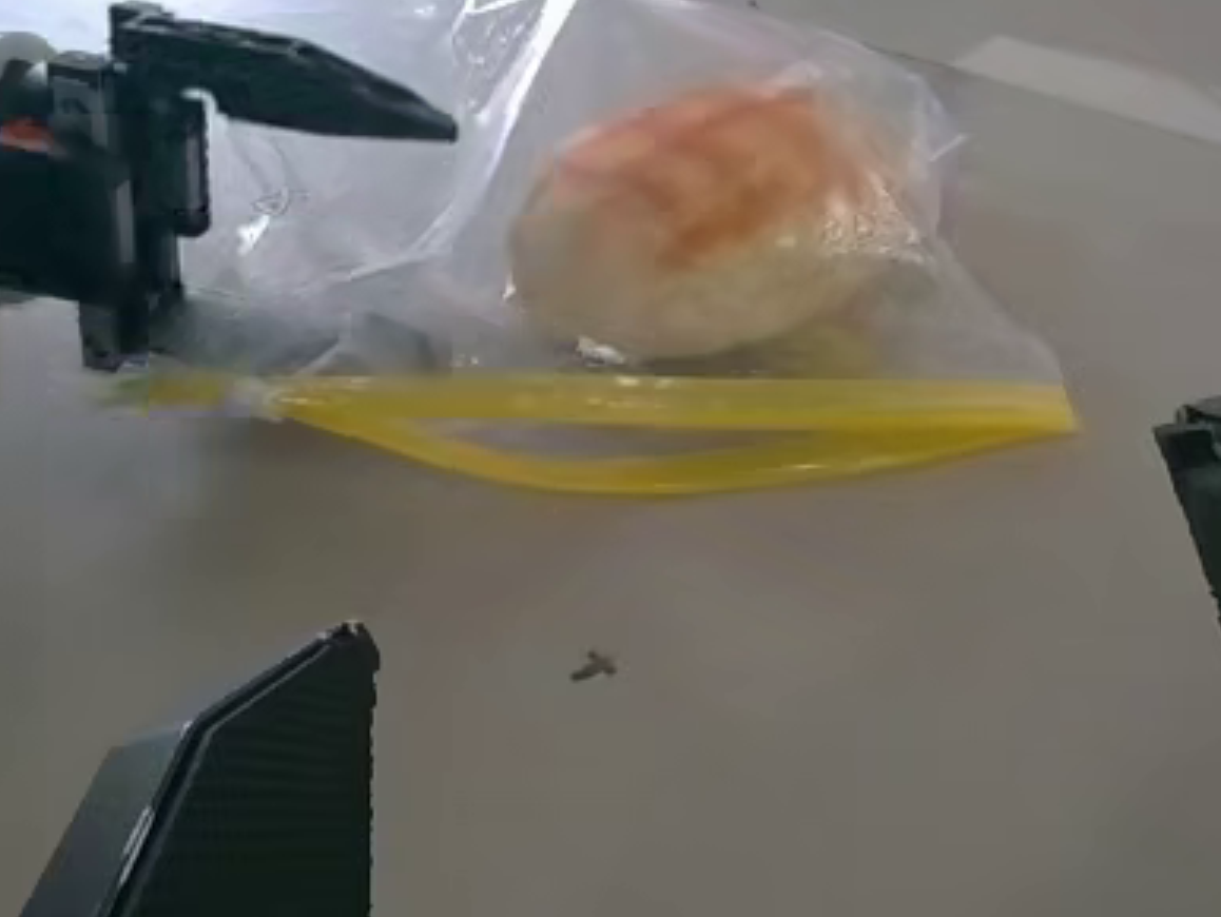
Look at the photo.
Question: Can you estimate how wide the snack at column 694, row 229 actually is? Give it in centimetres. A rough figure will do. Leave out the unit.
Answer: 9

Question: Along the viewing direction, how far away is the snack at column 694, row 229? Give it in centimetres. A rough figure will do. Leave out the unit.
Answer: 27

